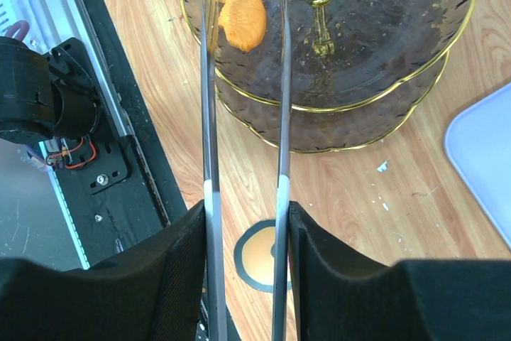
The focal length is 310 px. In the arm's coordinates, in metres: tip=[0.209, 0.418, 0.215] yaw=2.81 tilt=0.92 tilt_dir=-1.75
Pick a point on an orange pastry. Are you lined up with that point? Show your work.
Orange pastry: at (243, 24)
Going straight down, the gripper lands at: (291, 192)
Offset right in the picture ≈ -0.021 m
Offset up in the picture ≈ 0.127 m
Picture right, in the arm's axes = (cos(yaw), sin(yaw)) = (cos(2.81), sin(2.81)) = (-0.946, 0.326)
Picture up, in the arm's axes = (-sin(yaw), cos(yaw)) = (-0.326, -0.946)
Move = offset right × picture right + offset up × picture up = -0.021 × (-0.946, 0.326) + 0.127 × (-0.326, -0.946) = (-0.022, -0.127) m
Target = tip + move = (0.209, 0.418) + (-0.022, -0.127) = (0.187, 0.291) m
Distance to move = √((-0.022)² + (-0.127)²) = 0.129 m
Lined up (within 0.02 m)? 0.129 ≥ 0.02, so no
